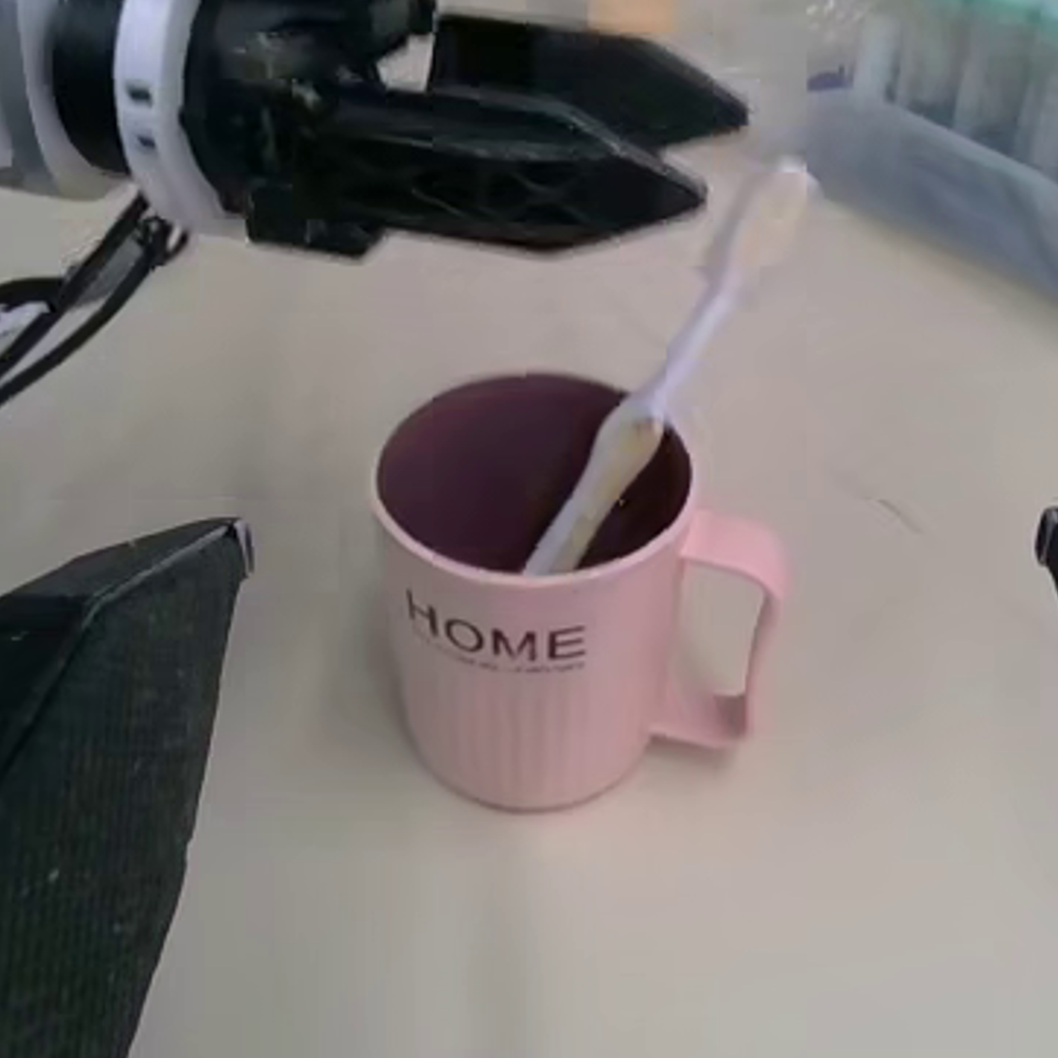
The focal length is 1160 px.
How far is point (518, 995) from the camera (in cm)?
27.1
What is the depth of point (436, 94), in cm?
22.1
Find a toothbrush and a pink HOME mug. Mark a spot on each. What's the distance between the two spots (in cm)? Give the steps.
Toothbrush: at (752, 241), depth ~ 24.9 cm
Pink HOME mug: at (539, 688), depth ~ 26.8 cm
Gap in the image plane ~ 11.1 cm
Depth gap = 26.8 - 24.9 = 1.9 cm
Total distance = sqrt(gap in the image plane**2 + depth gap**2) = sqrt(11.1**2 + 1.9**2) = 11.3 cm
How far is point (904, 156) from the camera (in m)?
0.56
